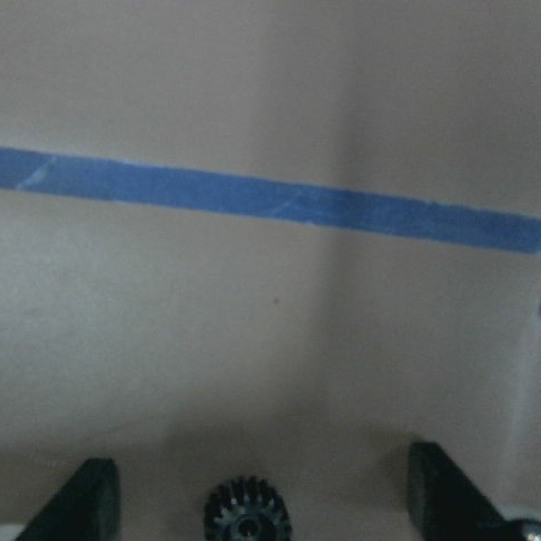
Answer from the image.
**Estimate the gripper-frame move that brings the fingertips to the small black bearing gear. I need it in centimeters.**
0.4 centimeters to the left, 0.1 centimeters down and 2.7 centimeters back.

